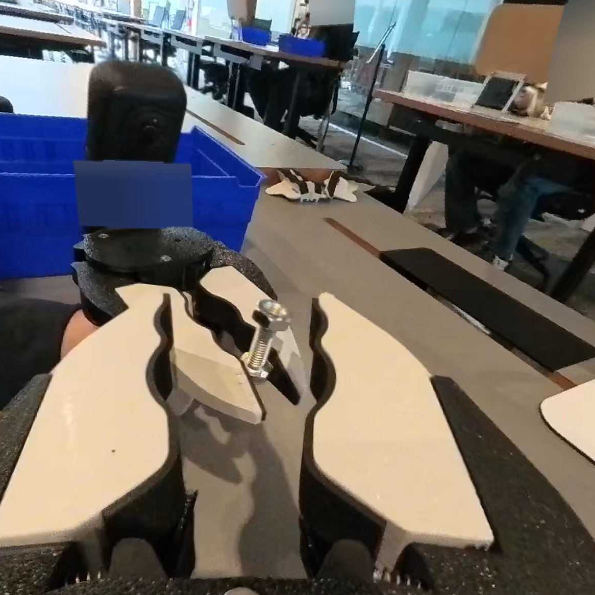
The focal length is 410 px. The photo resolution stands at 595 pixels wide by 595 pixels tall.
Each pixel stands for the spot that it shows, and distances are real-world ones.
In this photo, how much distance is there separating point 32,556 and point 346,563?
0.044 meters

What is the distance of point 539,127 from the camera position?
1.811 m

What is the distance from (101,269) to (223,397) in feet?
0.329

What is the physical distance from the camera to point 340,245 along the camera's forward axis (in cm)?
59.0

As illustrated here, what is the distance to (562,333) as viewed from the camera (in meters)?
0.500

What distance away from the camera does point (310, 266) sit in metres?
0.514

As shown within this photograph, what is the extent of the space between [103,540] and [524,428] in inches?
14.30

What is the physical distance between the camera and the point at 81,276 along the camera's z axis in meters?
0.189

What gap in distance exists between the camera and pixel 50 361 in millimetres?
234

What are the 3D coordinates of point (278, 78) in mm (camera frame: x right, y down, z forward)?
(-179, -1732, 3457)

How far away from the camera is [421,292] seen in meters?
0.517

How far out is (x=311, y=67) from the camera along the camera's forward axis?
3.225 m

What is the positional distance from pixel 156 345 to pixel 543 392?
1.300ft

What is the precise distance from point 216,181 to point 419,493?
0.375 metres

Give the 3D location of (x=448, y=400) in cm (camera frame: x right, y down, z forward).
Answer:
(3.0, 2.1, 8.8)

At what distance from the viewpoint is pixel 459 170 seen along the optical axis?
2316 mm

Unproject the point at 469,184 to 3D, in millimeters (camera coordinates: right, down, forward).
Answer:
(873, -573, 2351)
